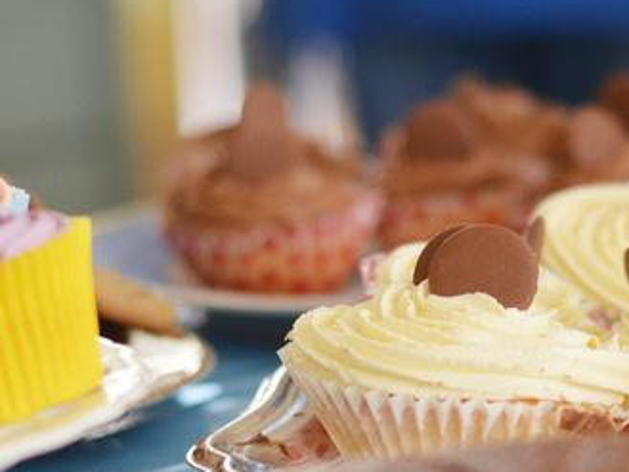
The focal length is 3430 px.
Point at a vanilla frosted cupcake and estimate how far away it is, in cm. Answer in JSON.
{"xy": [457, 360], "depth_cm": 74.4}
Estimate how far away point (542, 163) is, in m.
1.031
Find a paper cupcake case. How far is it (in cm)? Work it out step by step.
Pixel: (440, 421)
Edge pixels: (314, 413), (624, 425)
Span in pixels = √((624 − 314)² + (425 − 413)²) = 310 px
Real span ≈ 6.7 cm
Depth = focal length × real span / span in pixels = 3430 × 6.7 / 310 = 74.1 cm
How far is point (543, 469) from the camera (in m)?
0.643
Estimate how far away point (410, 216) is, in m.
1.020
